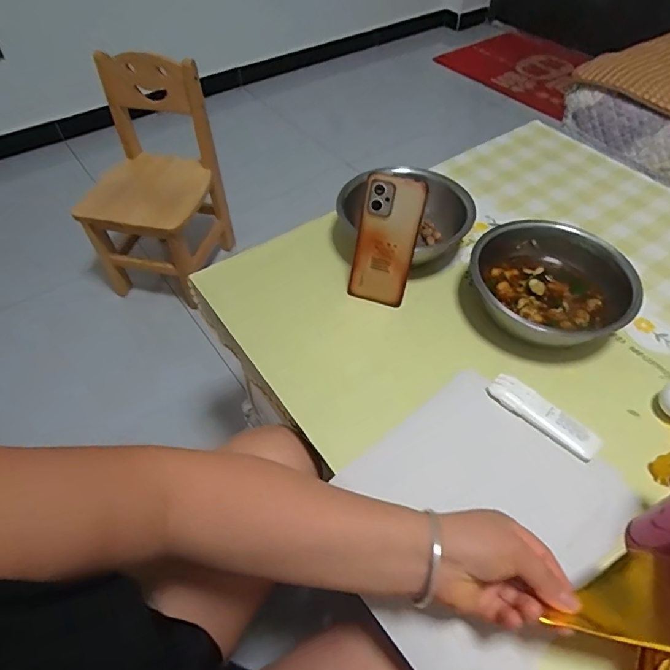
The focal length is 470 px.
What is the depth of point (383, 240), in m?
0.604
